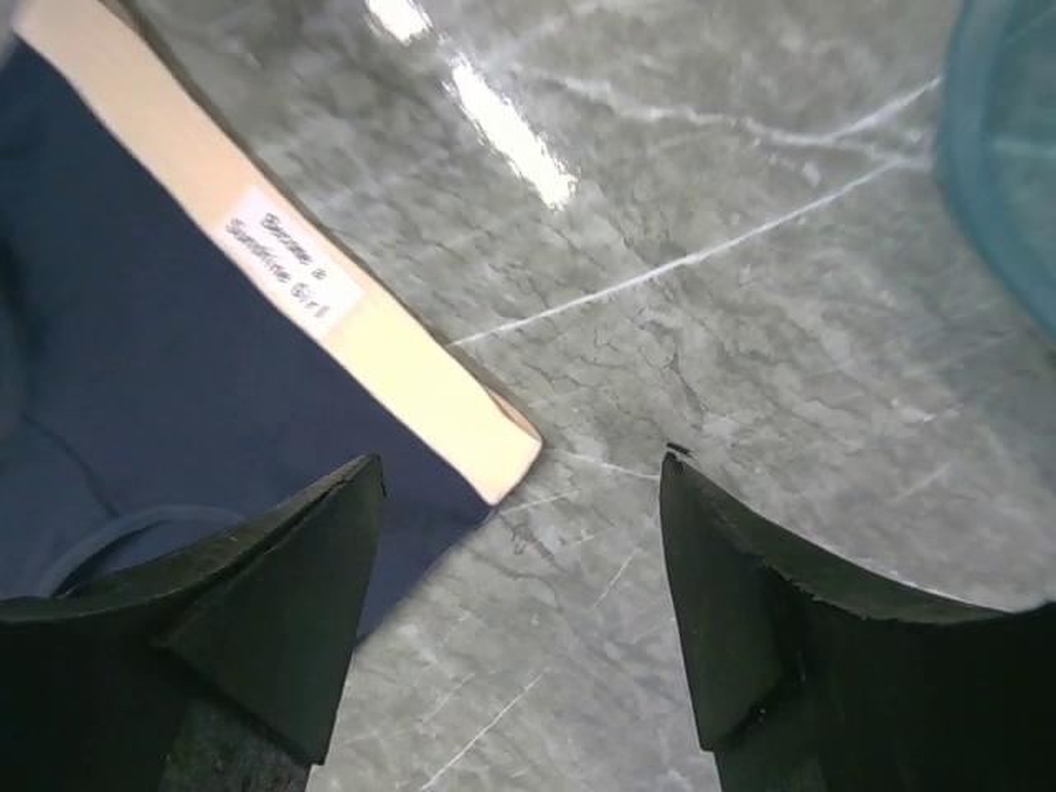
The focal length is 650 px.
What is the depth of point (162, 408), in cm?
28.4
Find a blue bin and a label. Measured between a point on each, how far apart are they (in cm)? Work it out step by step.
Blue bin: at (980, 81), depth ≈ 17.6 cm
Label: at (273, 248), depth ≈ 27.0 cm
Offset across the image ≈ 23.4 cm
Depth offset = 27.0 - 17.6 = 9.4 cm
Total distance = √(offset across the image² + depth offset²) = √(23.4² + 9.4²) = 25.2 cm
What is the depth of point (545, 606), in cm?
28.5
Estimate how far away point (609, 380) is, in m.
0.270
